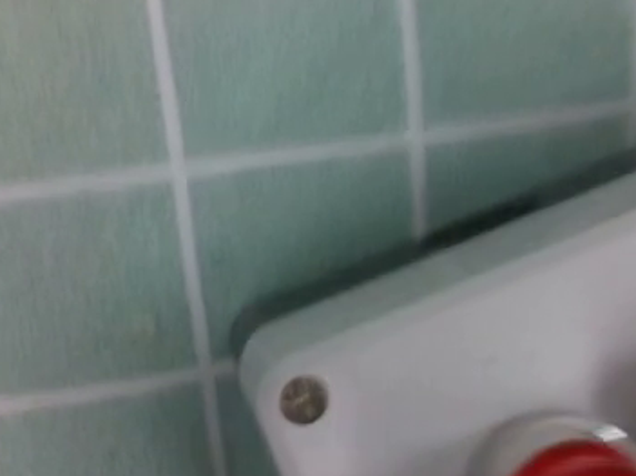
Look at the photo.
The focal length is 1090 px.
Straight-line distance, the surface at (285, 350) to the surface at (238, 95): 2.7 inches.
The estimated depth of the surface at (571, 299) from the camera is 6.3 inches.
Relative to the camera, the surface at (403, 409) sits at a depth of 6.3 inches.
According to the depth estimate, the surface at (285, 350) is 6.3 inches from the camera.
